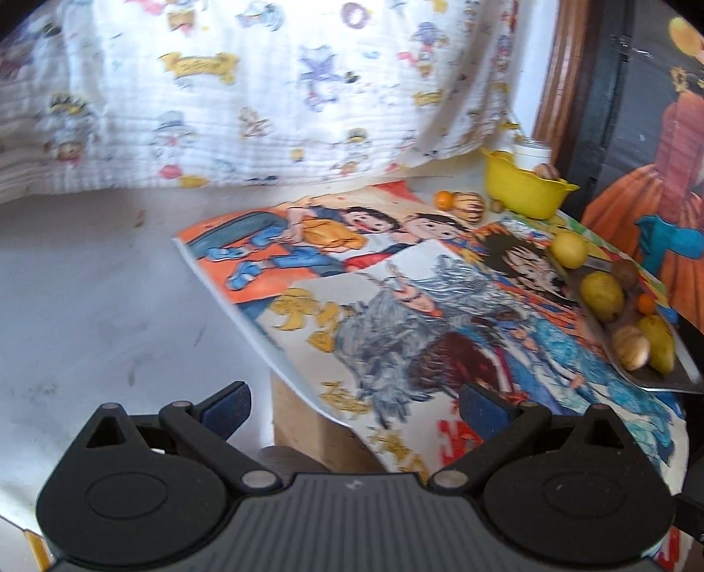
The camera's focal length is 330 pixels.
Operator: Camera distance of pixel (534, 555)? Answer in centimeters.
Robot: 3.3cm
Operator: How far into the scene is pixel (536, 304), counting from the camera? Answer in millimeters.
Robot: 322mm
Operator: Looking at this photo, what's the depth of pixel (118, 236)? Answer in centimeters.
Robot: 26.4cm
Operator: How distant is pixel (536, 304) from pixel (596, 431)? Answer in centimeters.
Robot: 28.8cm
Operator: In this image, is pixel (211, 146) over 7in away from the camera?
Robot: Yes
